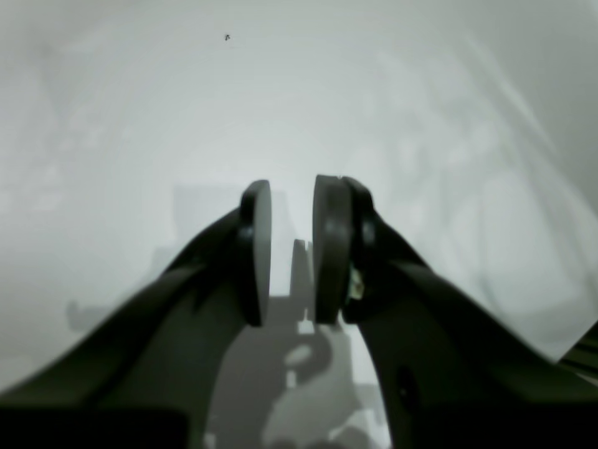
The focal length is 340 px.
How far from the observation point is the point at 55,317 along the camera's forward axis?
196 mm

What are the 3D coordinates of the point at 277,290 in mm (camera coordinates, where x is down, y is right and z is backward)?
(43, -14, -219)

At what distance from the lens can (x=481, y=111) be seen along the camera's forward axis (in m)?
0.253

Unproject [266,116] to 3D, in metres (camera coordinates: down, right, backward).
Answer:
(-0.073, -0.022, -0.231)

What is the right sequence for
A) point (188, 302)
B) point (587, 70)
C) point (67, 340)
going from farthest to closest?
1. point (587, 70)
2. point (67, 340)
3. point (188, 302)

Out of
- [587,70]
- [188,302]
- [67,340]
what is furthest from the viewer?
[587,70]

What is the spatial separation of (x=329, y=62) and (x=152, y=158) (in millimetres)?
139

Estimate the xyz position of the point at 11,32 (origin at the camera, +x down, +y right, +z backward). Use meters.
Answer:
(-0.119, -0.177, -0.207)

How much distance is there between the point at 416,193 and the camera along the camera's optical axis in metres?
0.241

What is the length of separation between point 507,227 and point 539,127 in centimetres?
8.4

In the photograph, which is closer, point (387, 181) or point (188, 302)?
point (188, 302)

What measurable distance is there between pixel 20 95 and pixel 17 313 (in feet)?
0.430

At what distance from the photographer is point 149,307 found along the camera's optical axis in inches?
2.52

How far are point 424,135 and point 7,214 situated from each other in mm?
274

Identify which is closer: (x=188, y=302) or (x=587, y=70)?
(x=188, y=302)

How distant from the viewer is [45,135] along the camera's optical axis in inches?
8.10

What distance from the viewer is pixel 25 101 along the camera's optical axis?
205 mm

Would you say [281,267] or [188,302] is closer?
[188,302]

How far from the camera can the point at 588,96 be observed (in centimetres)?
26.8

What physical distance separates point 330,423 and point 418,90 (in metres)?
0.236

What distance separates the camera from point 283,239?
0.224 meters

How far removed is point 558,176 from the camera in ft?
0.839

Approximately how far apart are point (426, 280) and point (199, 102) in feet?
0.662
